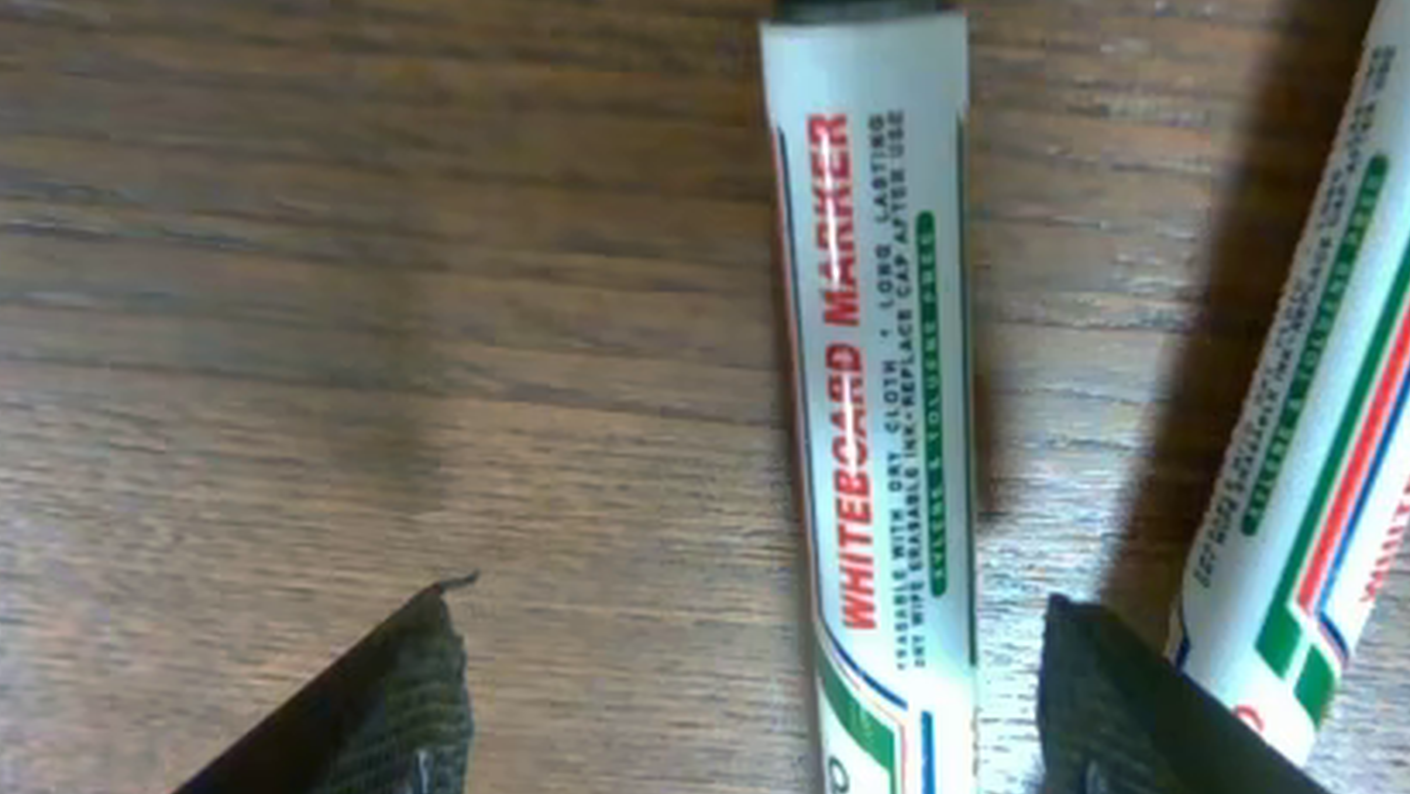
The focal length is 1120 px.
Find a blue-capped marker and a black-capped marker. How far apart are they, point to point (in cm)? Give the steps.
Blue-capped marker: pixel (1408, 324), depth ≈ 8.6 cm
Black-capped marker: pixel (864, 324), depth ≈ 8.8 cm
Offset across the image ≈ 4.2 cm
Depth offset = 8.8 − 8.6 = 0.2 cm
Straight-line distance = √(offset across the image² + depth offset²) = √(4.2² + 0.2²) = 4.2 cm
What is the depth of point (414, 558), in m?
0.112
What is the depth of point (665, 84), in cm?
9.8
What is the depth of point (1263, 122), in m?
0.098
